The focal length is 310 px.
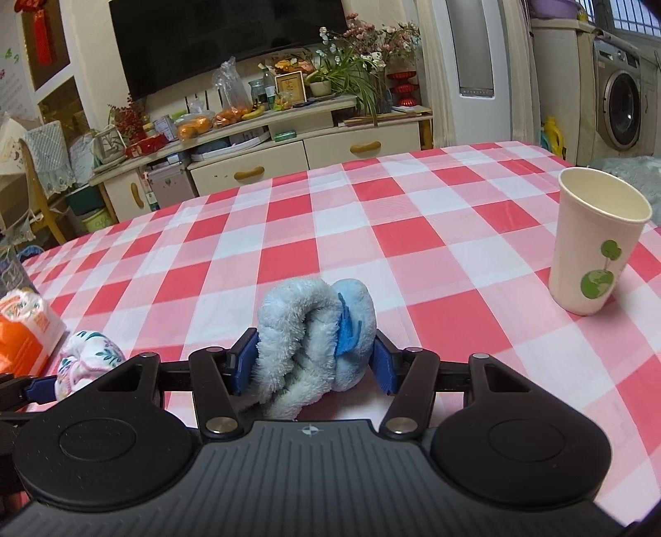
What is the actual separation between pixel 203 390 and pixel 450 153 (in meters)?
0.444

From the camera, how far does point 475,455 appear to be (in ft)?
0.147

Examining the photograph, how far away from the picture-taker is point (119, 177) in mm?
1204

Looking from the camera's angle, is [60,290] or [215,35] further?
[215,35]

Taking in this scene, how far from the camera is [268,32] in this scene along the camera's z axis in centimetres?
108.2

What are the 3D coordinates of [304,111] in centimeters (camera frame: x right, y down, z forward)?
(-6.6, -62.5, 113.3)

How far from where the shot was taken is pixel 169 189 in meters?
1.241

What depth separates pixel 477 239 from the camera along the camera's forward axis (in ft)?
0.754

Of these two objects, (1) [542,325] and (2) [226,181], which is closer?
(1) [542,325]

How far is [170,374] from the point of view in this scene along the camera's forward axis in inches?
3.32

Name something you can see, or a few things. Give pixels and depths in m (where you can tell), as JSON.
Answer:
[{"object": "empty paper cup", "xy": [595, 243]}, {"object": "rolled blue fluffy towel", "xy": [314, 343], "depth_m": 0.116}]

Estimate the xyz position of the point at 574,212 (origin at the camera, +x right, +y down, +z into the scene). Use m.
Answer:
(0.135, -0.029, 0.120)

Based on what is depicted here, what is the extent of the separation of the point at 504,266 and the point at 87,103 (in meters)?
1.972

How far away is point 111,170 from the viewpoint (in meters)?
1.176

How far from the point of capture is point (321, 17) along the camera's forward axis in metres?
1.051

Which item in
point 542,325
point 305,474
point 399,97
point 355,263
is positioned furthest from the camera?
point 399,97

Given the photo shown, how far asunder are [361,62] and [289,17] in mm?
404

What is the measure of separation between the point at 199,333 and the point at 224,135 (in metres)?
1.168
